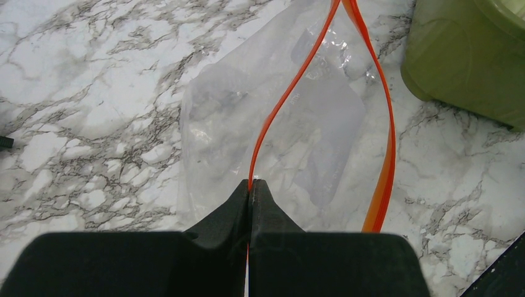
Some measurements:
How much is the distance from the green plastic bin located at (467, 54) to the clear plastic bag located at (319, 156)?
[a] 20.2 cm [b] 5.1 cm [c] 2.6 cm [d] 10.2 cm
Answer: a
